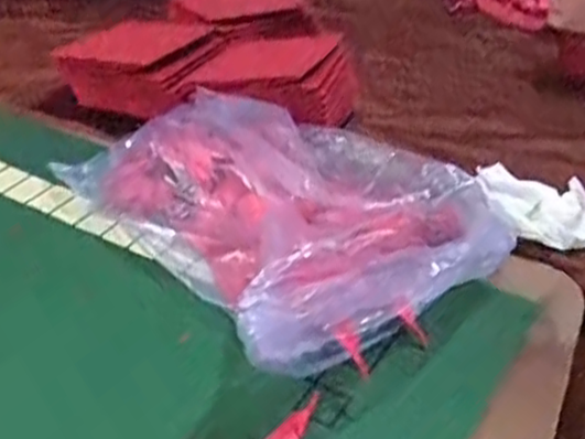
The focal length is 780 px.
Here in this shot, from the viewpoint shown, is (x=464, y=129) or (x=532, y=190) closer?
(x=532, y=190)

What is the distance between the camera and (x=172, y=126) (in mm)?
757

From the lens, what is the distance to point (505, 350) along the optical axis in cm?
57.3

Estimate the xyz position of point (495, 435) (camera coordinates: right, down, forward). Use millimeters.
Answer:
(134, 143, 520)

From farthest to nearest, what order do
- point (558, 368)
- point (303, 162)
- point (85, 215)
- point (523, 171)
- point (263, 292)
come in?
point (523, 171) > point (85, 215) > point (303, 162) > point (558, 368) > point (263, 292)

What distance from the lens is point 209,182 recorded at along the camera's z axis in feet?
2.299

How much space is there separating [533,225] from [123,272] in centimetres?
35.1

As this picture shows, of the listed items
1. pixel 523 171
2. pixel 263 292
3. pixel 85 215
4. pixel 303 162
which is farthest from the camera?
pixel 523 171

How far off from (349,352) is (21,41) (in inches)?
25.85

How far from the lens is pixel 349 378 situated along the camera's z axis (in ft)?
1.802

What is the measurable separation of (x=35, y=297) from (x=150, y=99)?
280mm

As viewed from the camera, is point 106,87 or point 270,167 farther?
point 106,87

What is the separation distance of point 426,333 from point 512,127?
33.6 centimetres

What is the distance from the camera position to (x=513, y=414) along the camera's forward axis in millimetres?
527

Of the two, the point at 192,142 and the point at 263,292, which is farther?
the point at 192,142

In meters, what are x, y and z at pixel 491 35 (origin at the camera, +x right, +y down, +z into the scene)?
(0.280, -0.257, 1.102)

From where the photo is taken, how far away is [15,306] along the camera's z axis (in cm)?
62.2

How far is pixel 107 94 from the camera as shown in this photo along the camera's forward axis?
2.760 ft

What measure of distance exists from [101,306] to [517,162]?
0.454 meters

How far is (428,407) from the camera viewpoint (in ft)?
1.814

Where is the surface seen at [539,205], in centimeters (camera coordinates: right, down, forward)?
(21.8, -1.2, 69.3)

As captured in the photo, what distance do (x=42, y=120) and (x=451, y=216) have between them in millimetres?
478

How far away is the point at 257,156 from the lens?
68.8cm
